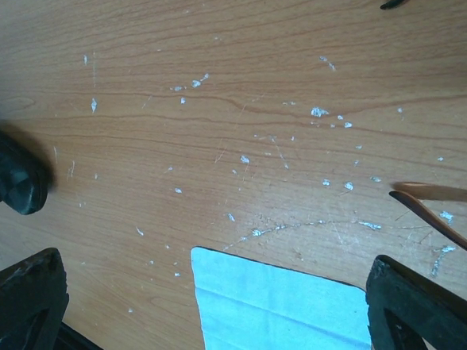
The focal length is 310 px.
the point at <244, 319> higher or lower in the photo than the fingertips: lower
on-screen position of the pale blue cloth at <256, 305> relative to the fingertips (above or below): below
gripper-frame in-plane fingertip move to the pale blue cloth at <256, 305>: 3.0 cm right and 13.4 cm down
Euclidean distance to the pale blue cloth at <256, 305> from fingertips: 16.1 cm
